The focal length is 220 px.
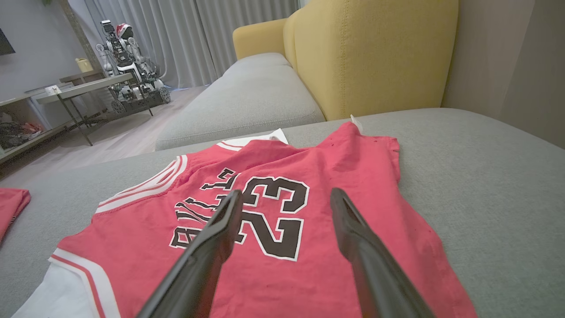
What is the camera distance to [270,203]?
24.4 cm

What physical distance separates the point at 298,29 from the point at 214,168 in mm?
1237

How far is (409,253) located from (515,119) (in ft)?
1.771

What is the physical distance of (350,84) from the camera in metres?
0.570

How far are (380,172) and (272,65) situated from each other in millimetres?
1496

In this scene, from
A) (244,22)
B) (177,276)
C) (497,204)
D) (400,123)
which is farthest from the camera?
(244,22)

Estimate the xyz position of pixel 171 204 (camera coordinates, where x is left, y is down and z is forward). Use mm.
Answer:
(143, 35, 279)

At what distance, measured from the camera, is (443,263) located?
17.6 cm

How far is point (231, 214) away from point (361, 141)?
0.848 feet

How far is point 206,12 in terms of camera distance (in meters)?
3.121

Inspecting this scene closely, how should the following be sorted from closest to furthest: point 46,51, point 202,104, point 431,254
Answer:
point 431,254 < point 202,104 < point 46,51

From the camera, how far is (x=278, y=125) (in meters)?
0.658

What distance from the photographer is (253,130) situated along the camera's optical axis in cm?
66.0

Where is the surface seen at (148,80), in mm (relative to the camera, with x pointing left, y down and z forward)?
(1680, -1212, 2695)

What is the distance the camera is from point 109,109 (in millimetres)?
3038

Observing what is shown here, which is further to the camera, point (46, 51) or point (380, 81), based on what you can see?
point (46, 51)

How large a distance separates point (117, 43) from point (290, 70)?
91.24 inches

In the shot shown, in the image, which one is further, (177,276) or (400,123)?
(400,123)

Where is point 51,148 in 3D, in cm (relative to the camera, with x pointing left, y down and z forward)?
(227.8, -28.6, 205.4)

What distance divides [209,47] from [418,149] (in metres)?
3.880

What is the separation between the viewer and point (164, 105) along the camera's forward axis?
282.6 centimetres

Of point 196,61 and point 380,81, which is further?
point 196,61

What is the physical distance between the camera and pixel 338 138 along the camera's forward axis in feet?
1.008
